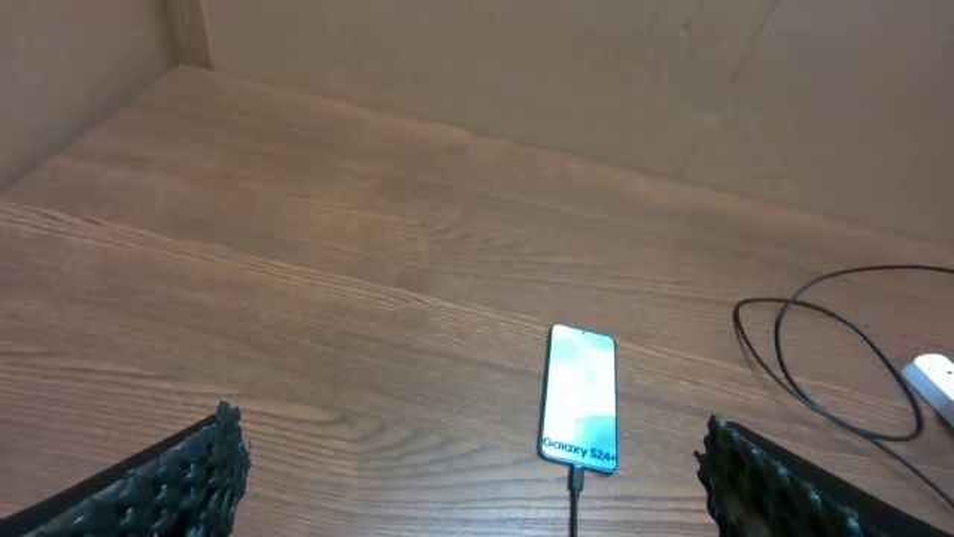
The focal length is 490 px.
For someone opposite the camera, to bring the white power strip closer to the phone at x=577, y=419, should I say move it to your right or left? Right
Along the image's horizontal, which way should someone push the phone to move it toward the white power strip, left or right? Right
